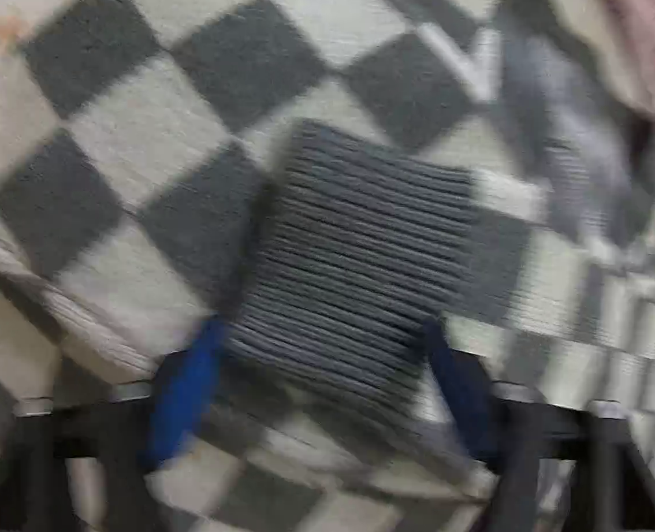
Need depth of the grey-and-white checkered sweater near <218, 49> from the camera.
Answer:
It's about 0.120 m away.
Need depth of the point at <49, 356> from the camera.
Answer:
It's about 0.117 m away.
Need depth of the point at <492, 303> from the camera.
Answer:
It's about 0.167 m away.
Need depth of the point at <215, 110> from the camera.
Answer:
It's about 0.123 m away.
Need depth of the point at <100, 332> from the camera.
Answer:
It's about 0.121 m away.
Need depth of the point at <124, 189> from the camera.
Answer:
It's about 0.117 m away.
